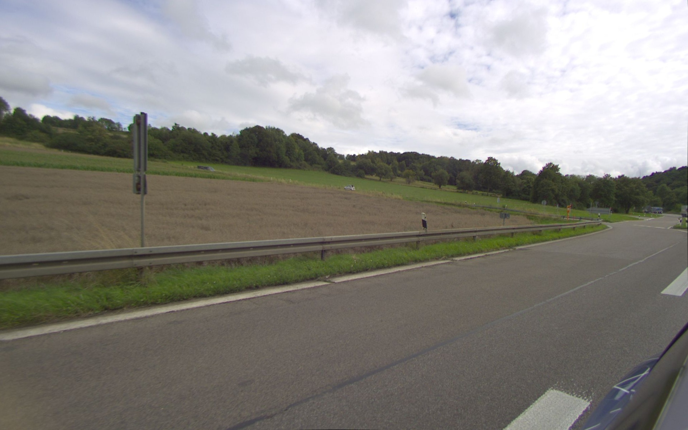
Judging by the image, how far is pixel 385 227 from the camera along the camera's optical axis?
2784 centimetres

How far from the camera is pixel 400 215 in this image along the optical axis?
1594 inches

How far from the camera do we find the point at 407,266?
917cm

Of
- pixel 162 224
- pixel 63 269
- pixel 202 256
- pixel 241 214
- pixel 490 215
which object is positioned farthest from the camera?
pixel 490 215

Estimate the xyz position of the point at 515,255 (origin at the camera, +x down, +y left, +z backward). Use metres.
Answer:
(1.39, -5.74, -11.61)

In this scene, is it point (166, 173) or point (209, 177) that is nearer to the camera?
point (166, 173)

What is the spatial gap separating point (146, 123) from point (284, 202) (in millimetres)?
36858

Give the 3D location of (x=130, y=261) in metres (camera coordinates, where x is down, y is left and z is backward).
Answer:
(0.77, 3.32, -5.66)

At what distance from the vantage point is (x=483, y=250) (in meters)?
12.7

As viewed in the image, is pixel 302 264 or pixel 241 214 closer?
pixel 302 264

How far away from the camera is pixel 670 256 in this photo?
12.3 meters

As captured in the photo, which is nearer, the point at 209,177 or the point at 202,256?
the point at 202,256

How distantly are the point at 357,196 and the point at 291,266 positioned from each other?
5457cm

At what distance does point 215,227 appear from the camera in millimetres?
20888

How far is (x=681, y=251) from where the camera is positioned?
1414cm

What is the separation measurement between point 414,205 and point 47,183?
47543mm

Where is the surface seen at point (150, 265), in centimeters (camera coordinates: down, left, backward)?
(87, 315, -593)

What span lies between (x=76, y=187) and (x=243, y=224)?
2790 centimetres

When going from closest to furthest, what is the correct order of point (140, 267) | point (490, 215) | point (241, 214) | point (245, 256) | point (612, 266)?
1. point (140, 267)
2. point (245, 256)
3. point (612, 266)
4. point (241, 214)
5. point (490, 215)

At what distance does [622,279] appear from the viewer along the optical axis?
796 cm

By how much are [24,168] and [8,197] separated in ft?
105

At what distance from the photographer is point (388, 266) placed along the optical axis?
9066 mm

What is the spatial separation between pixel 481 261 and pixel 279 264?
6012 mm
